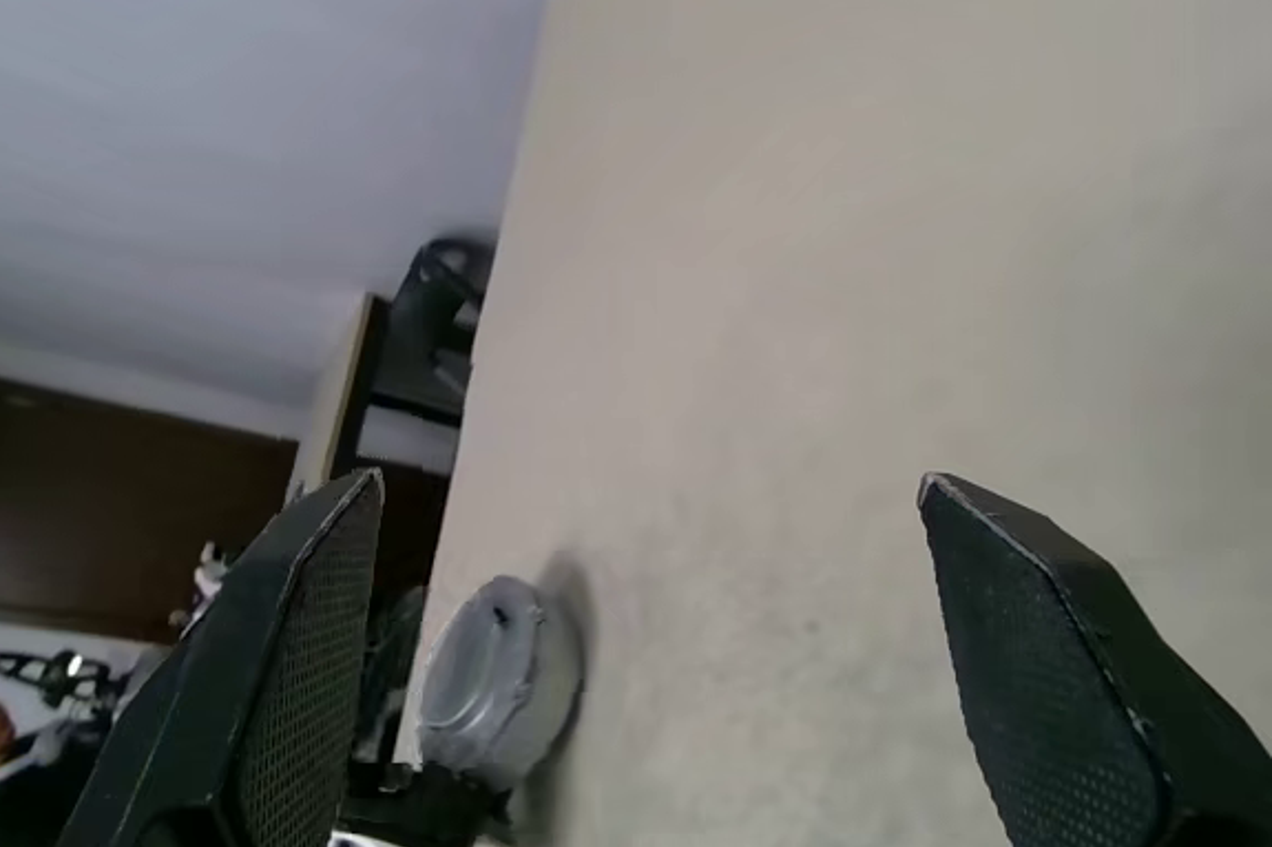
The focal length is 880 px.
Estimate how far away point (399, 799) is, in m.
0.348
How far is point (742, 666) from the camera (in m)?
0.265
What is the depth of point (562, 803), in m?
0.350
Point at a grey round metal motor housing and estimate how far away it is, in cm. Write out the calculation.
Position in the image: (503, 682)
Edge pixels: (462, 773), (537, 594)
Size in the image = √((537 − 462)² + (773 − 594)²) = 194 px
Real size ≈ 7.7 cm
Distance from the camera = focal length × real size ÷ size in the image = 880 × 7.7 ÷ 194 = 34.9 cm
